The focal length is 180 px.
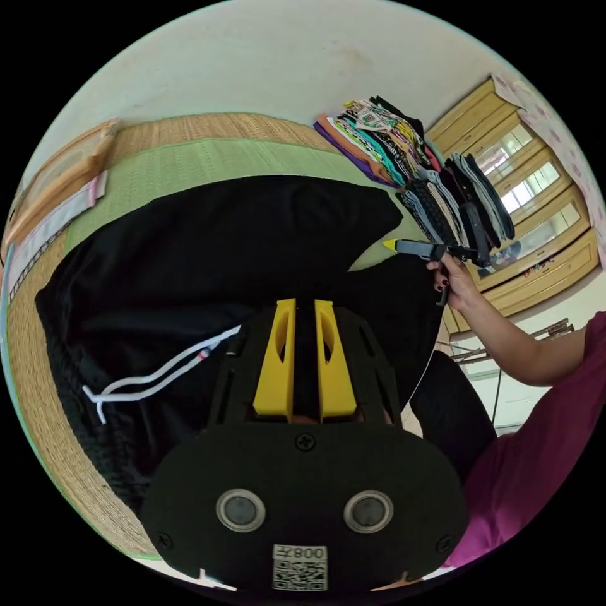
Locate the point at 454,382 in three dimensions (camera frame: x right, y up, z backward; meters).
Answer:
(0.415, -0.210, -0.368)

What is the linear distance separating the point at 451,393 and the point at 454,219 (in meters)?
0.844

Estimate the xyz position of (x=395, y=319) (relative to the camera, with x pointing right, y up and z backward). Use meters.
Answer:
(0.194, -0.024, -0.360)

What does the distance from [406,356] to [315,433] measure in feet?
1.212

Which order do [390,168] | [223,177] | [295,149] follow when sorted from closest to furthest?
[223,177] → [295,149] → [390,168]

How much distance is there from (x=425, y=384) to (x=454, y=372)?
0.332 ft

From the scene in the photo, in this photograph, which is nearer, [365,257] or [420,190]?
[365,257]

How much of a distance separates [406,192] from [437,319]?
2.423ft

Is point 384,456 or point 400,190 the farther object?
point 400,190

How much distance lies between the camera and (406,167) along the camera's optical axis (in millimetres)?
698

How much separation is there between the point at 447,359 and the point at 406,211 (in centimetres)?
79.4

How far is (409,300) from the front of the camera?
408mm

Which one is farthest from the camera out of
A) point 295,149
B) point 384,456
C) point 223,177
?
point 295,149

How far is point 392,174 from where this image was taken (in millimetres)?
722

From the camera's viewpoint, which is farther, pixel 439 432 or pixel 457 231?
pixel 457 231

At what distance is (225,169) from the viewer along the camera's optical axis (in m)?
0.331

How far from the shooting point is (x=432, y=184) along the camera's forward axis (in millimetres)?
632

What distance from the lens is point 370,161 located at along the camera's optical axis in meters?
0.651

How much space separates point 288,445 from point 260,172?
0.537m

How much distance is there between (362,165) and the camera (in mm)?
690

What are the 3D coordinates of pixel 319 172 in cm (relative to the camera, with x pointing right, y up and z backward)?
(4.5, 47.4, -51.3)

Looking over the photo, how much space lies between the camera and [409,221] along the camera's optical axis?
755mm

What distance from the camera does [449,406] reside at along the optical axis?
1.111 ft
